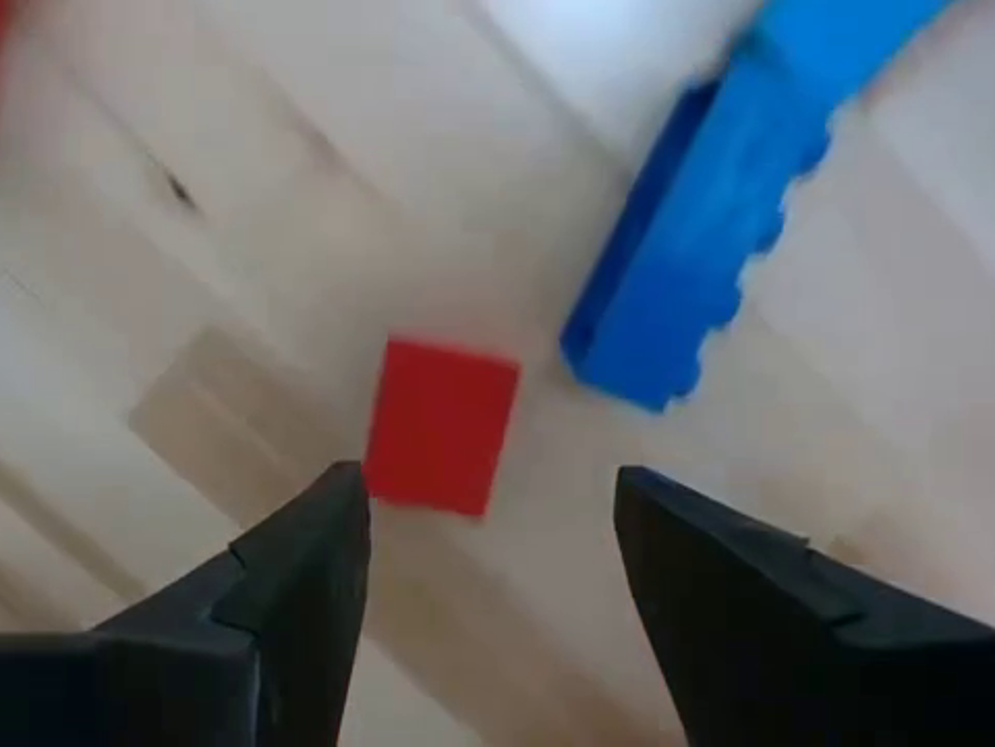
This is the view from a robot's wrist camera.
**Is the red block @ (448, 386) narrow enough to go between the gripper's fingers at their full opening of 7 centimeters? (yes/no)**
yes

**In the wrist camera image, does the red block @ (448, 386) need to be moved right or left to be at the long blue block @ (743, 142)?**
right

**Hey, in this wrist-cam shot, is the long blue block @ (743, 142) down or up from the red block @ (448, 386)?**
up

